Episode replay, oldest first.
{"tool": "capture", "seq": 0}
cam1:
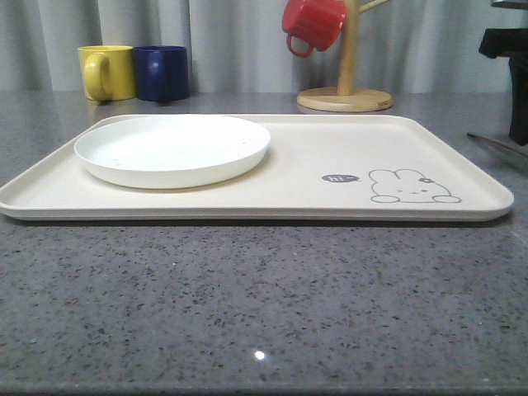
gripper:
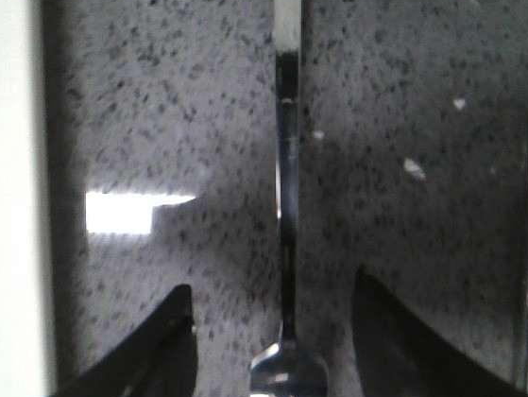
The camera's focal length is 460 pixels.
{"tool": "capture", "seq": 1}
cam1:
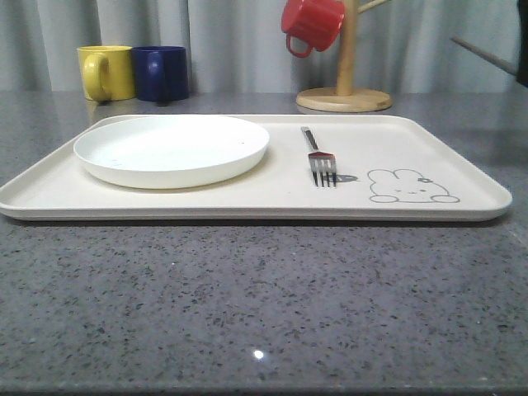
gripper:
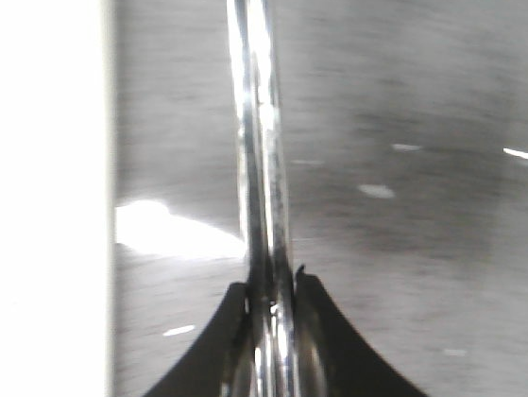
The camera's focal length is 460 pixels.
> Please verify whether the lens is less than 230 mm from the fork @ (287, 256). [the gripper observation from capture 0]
yes
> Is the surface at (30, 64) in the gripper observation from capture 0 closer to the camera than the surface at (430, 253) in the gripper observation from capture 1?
yes
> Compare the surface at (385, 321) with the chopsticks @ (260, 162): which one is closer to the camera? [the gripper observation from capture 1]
the chopsticks @ (260, 162)
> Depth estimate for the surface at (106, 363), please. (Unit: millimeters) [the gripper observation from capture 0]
79 mm
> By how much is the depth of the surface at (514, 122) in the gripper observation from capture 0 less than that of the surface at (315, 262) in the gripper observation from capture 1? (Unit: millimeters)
65 mm
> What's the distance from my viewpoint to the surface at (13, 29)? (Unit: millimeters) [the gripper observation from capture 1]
183 mm
